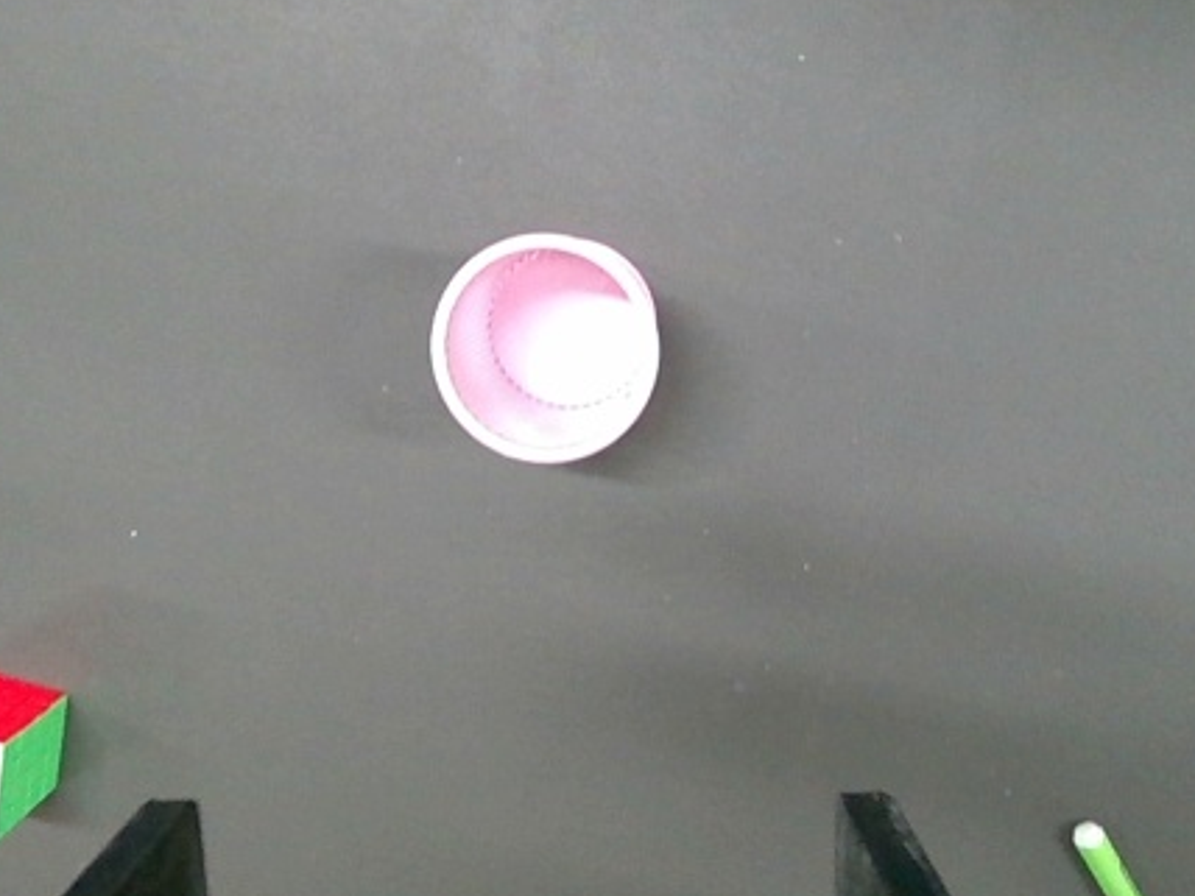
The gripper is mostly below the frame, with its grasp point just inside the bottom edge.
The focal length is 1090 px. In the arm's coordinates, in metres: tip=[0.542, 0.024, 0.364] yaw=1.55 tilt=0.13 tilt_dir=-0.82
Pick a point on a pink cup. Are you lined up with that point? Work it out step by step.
Pink cup: at (543, 347)
Going straight down, the gripper lands at: (645, 447)
Error right in the image ~ -0.048 m
Error up in the image ~ 0.050 m
Image right, in the arm's axes = (cos(yaw), sin(yaw)) = (cos(1.55), sin(1.55)) = (0.021, 1.000)
Image up, in the arm's axes = (-sin(yaw), cos(yaw)) = (-1.000, 0.021)
Move = error right * image right + error up * image up = -0.048 * (0.021, 1.000) + 0.050 * (-1.000, 0.021) = (-0.051, -0.047) m
New position = tip + move = (0.542, 0.024) + (-0.051, -0.047) = (0.491, -0.023) m
Length of the move = sqrt((-0.051)**2 + (-0.047)**2) = 0.069 m
Lined up (within 0.02 m)? 0.069 >= 0.02, so no
